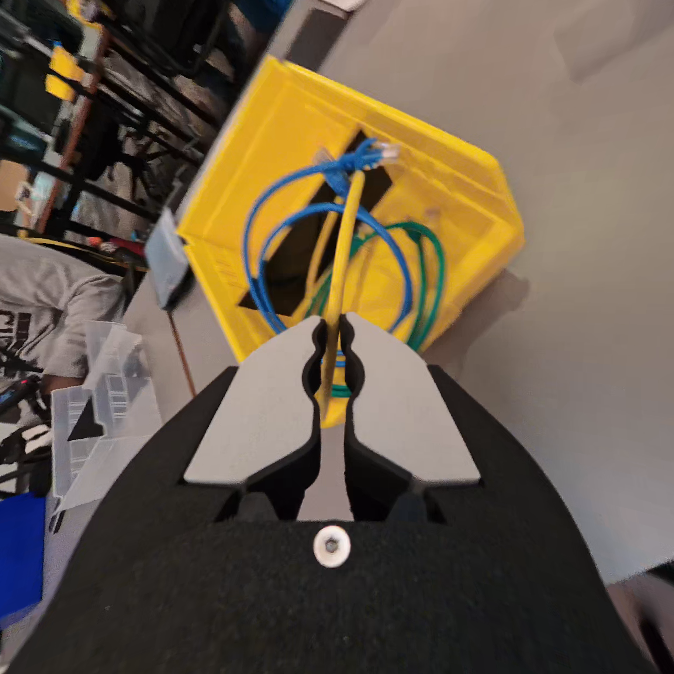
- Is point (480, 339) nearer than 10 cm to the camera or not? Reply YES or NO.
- NO
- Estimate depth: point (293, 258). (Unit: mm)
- 303 mm
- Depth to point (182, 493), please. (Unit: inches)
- 2.4 in
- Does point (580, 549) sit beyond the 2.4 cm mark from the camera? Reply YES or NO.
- YES
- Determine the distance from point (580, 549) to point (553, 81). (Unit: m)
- 0.327 m
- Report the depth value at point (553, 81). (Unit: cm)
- 23.6 cm
